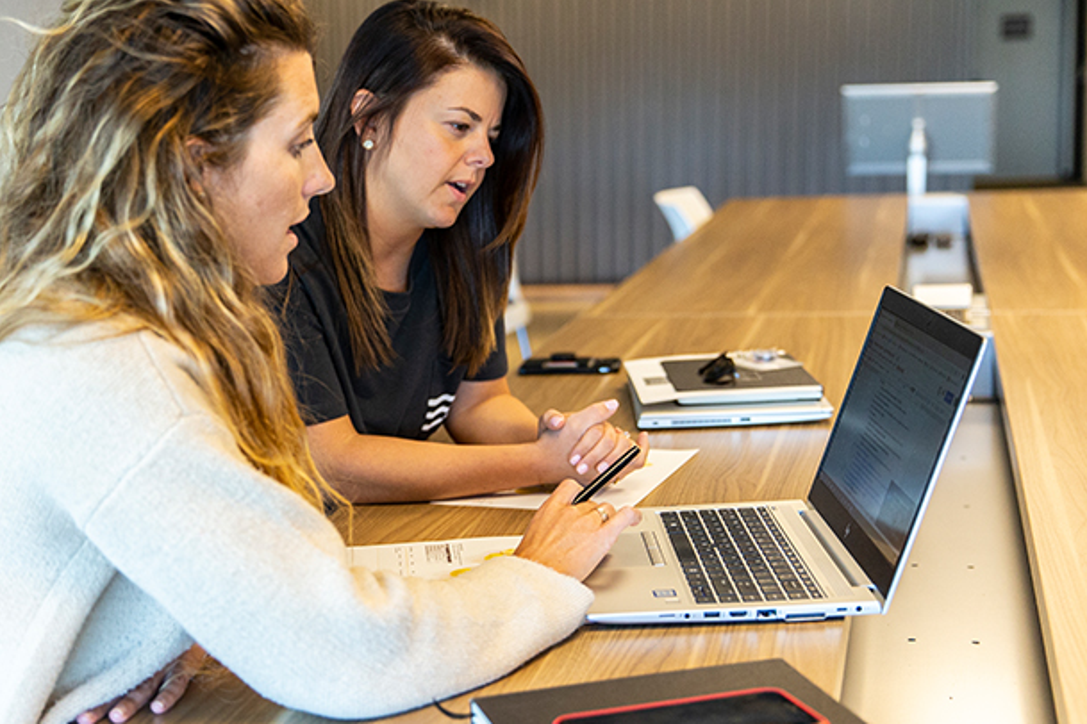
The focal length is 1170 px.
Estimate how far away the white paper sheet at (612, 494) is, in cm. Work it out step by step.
Edges: (454, 506), (697, 449)
Actual size ≈ 32.3 cm
Apparent size = √((697 - 454)² + (506 - 449)²) = 250 px
Distance from the camera = focal length · actual size / apparent size = 1170 · 32.3 / 250 = 151.2 cm
